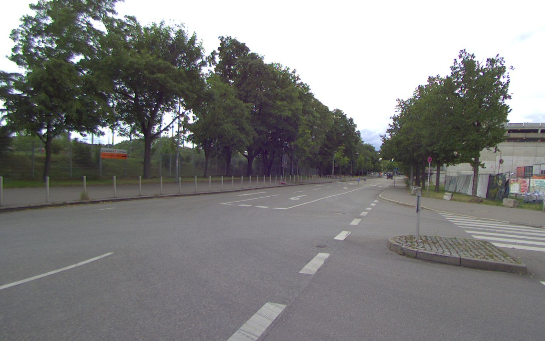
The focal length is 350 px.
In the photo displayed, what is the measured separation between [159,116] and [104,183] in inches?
468

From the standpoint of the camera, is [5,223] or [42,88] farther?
[42,88]

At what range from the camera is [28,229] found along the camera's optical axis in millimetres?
8248

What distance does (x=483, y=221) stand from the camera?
42.1 feet

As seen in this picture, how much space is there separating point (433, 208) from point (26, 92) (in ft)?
73.5

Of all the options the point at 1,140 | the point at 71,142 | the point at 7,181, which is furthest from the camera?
the point at 71,142

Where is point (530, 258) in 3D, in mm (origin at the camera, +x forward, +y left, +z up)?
(7013, -5261, -1711)

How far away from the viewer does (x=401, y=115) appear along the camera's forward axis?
4035 cm

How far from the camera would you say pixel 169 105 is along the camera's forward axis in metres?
30.0

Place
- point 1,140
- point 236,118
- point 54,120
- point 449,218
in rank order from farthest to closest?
point 236,118 > point 1,140 > point 54,120 > point 449,218

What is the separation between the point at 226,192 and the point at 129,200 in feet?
23.7

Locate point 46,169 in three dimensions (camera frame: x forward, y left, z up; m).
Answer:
(19.89, 12.87, 0.07)

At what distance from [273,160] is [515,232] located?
58.8 metres

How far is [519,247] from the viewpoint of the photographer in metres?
8.19

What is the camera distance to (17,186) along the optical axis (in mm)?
16559

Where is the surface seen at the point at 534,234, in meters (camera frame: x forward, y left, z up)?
(10.24, -7.79, -1.82)

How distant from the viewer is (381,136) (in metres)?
43.9

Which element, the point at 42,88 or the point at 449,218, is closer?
the point at 449,218

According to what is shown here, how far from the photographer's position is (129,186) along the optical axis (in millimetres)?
20331

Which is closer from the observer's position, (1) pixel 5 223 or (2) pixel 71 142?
(1) pixel 5 223

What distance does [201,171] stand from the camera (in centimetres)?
3889

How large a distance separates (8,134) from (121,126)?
690cm

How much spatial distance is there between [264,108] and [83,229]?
1342 inches
